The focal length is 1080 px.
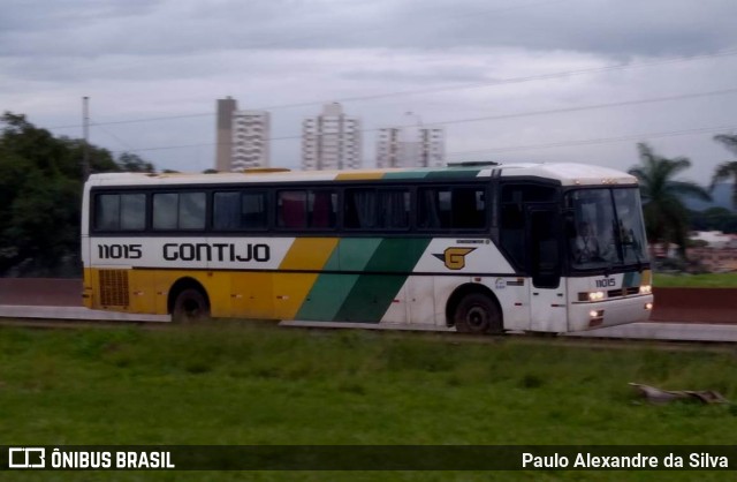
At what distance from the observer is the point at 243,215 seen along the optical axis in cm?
2114

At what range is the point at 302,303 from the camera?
20.4 meters

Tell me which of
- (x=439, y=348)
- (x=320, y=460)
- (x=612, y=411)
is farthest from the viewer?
(x=439, y=348)

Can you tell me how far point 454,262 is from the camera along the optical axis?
18.6m

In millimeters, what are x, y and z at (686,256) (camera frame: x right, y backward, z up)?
(14568, -49531, -711)

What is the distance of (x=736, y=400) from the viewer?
11688 millimetres

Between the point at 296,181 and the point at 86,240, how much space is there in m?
5.38

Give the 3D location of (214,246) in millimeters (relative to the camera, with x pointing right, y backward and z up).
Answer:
(-3035, -21375, -102)

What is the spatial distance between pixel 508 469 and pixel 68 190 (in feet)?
106

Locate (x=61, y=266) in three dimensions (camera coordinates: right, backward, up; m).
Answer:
(-10.60, -37.38, -0.89)

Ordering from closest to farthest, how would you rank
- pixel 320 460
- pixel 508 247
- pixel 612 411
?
1. pixel 320 460
2. pixel 612 411
3. pixel 508 247

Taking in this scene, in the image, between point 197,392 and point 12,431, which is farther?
point 197,392

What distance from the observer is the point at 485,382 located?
13.2m

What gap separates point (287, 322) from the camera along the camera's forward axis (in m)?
22.6

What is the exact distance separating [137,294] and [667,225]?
3375cm

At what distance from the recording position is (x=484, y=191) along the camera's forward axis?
18469mm

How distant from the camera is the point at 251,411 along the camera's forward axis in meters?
10.9

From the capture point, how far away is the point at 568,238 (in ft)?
57.7

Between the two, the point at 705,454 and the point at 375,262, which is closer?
the point at 705,454

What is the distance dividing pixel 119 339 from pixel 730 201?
1482 inches

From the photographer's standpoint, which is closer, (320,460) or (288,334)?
(320,460)

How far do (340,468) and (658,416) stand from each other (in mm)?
3821

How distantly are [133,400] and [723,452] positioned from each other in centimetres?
609
